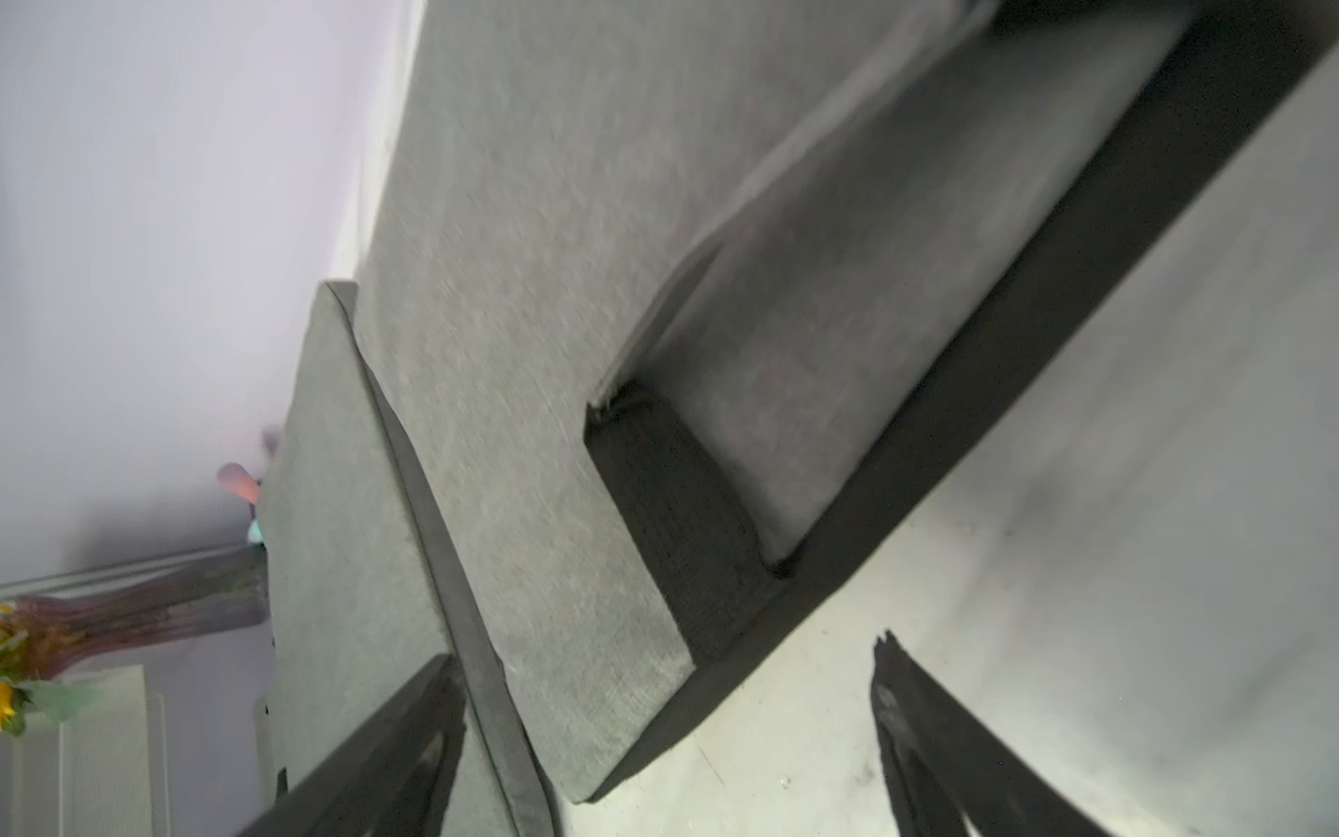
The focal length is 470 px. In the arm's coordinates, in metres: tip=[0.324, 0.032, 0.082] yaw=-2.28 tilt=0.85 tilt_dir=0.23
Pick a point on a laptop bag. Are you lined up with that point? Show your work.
Laptop bag: at (507, 290)
Where the gripper would land if it went straight down: (727, 644)
Offset right in the image ~ -0.099 m
Offset up in the image ~ 0.093 m
Image right, in the arm's axes = (cos(yaw), sin(yaw)) = (cos(-2.28), sin(-2.28)) = (-0.651, -0.759)
Image up, in the arm's axes = (-sin(yaw), cos(yaw)) = (0.759, -0.651)
Move = offset right * image right + offset up * image up = -0.099 * (-0.651, -0.759) + 0.093 * (0.759, -0.651) = (0.135, 0.015) m
Target = tip + move = (0.324, 0.032) + (0.135, 0.015) = (0.459, 0.047) m
Length of the move = sqrt(0.135**2 + 0.015**2) = 0.136 m
Lined up (within 0.02 m)? 0.136 >= 0.02, so no
